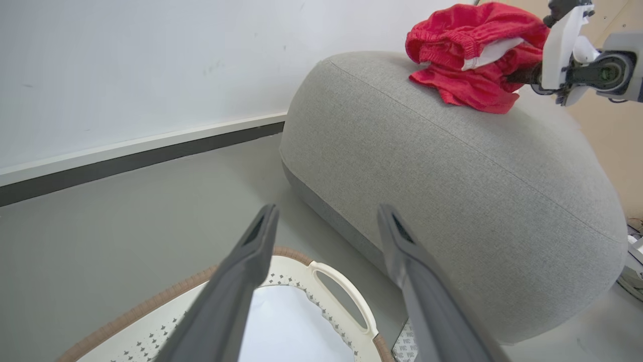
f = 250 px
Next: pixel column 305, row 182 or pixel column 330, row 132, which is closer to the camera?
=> pixel column 330, row 132
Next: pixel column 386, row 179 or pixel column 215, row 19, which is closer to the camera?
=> pixel column 386, row 179
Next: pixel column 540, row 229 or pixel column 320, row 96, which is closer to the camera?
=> pixel column 540, row 229
